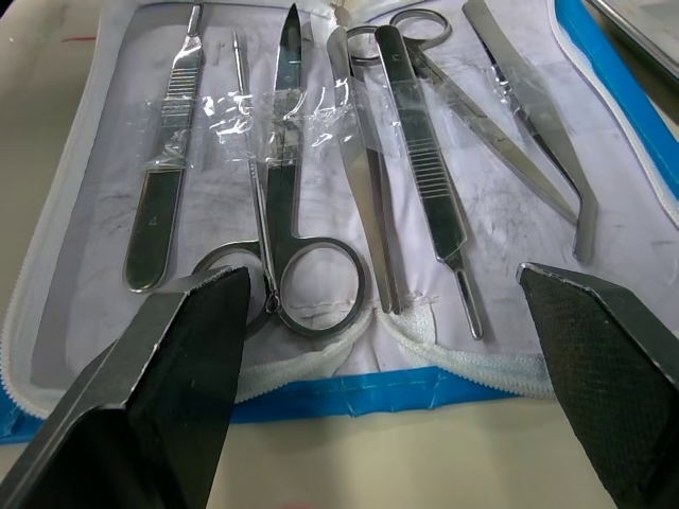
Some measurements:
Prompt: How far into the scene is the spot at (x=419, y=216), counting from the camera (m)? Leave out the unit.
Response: 0.115

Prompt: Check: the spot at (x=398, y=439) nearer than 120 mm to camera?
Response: Yes

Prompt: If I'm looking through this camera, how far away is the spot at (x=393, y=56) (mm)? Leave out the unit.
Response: 150

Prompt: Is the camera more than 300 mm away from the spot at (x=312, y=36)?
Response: No

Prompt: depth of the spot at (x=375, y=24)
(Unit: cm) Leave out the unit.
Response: 16.6

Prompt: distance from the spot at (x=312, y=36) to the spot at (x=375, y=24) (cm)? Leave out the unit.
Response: 2.7

